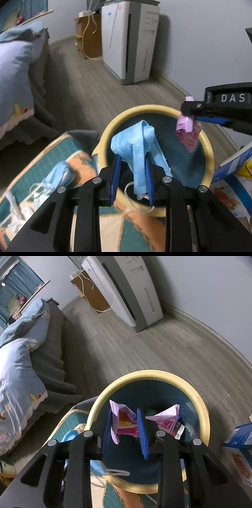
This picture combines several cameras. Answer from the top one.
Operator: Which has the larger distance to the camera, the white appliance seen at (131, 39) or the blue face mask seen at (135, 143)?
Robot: the white appliance
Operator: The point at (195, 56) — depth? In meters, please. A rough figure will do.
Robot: about 0.47 m
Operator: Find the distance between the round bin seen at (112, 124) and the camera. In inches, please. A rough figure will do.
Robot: about 10 in
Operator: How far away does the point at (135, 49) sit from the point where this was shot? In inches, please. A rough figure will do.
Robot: about 24 in
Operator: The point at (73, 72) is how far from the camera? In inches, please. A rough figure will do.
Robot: about 36 in
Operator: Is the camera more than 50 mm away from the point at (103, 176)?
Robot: yes
